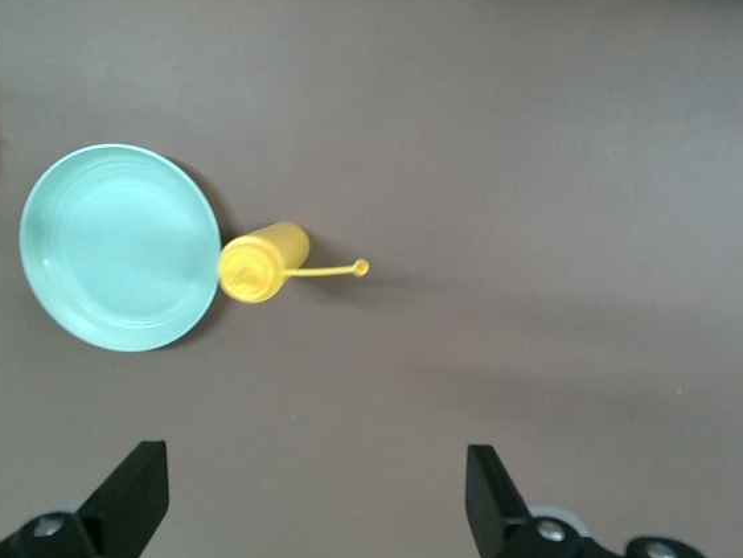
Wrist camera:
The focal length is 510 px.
Q1. Determine if the mint-green plate located at column 118, row 228 is positioned left of the end effector.
A1. Yep

Q2. My fingers need to get to the yellow bottle located at column 259, row 261. Left or right, up or down, forward or back, by how much each (m)? Round it. Reply in plain English.
A2. In the end effector's own frame, reaching the yellow bottle located at column 259, row 261 takes a move of 0.05m left, 0.04m up and 0.19m forward.

